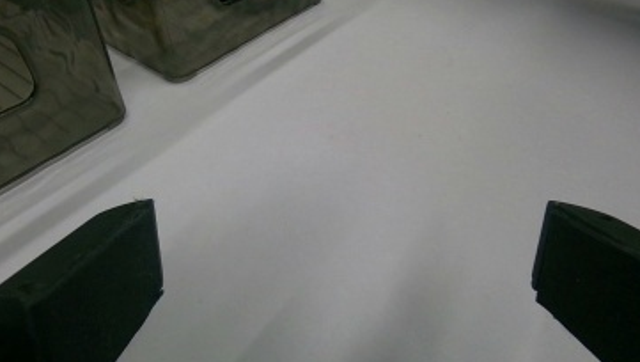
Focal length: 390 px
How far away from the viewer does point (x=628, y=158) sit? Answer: 212 mm from the camera.
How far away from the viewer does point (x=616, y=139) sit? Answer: 222 mm from the camera.
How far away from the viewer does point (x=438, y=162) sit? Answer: 196 mm from the camera.
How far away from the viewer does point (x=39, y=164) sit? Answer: 166 mm from the camera.
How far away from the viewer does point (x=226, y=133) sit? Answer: 195 mm from the camera.
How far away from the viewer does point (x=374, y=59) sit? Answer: 253 mm from the camera.
